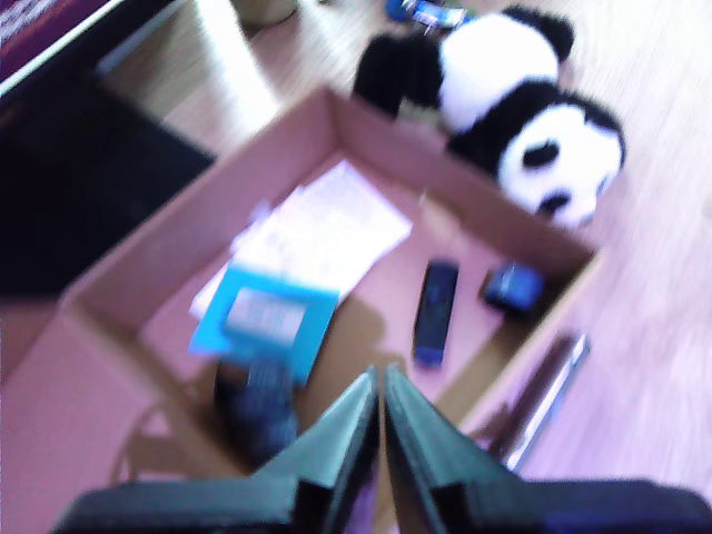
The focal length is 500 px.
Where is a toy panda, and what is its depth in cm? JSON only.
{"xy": [550, 144], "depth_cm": 29.7}
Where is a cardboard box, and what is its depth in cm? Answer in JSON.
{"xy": [127, 314], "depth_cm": 30.5}
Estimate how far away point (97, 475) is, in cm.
28.5
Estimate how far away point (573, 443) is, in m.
0.278
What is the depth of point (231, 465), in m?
0.247
